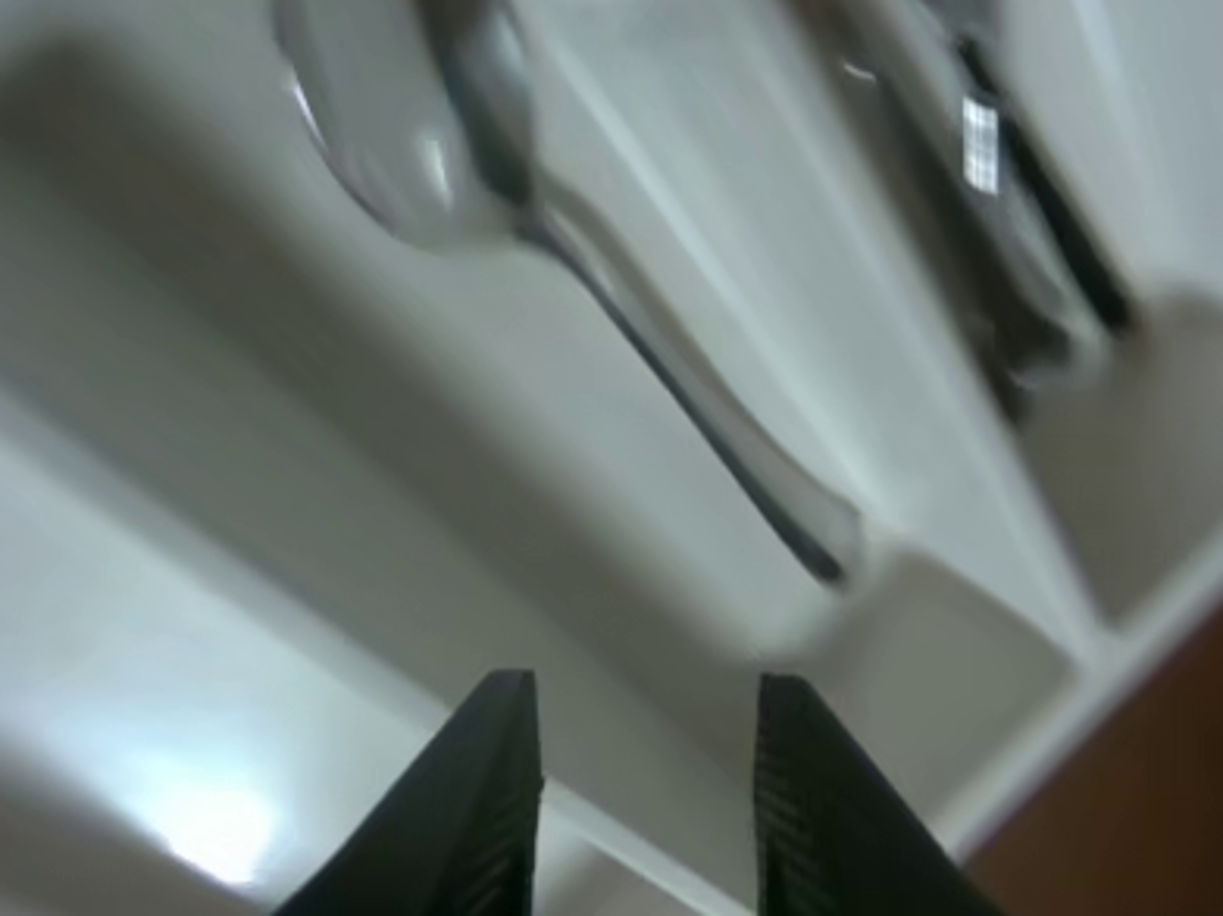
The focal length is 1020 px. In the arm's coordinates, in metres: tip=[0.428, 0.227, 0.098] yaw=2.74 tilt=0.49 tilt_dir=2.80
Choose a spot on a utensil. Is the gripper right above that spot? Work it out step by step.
Utensil: at (398, 35)
Where the gripper would land: (364, 348)
Gap right in the picture ~ 0.010 m
Gap up in the picture ~ 0.052 m
Picture right, in the arm's axes = (cos(yaw), sin(yaw)) = (cos(2.74), sin(2.74)) = (-0.920, 0.391)
Picture up, in the arm's axes = (-sin(yaw), cos(yaw)) = (-0.391, -0.920)
Move = gap right * picture right + gap up * picture up = 0.010 * (-0.920, 0.391) + 0.052 * (-0.391, -0.920) = (-0.030, -0.044) m
Goal = tip + move = (0.428, 0.227) + (-0.030, -0.044) = (0.398, 0.183) m
Length of the move = sqrt((-0.030)**2 + (-0.044)**2) = 0.053 m
Lined up (within 0.02 m)? 0.053 >= 0.02, so no
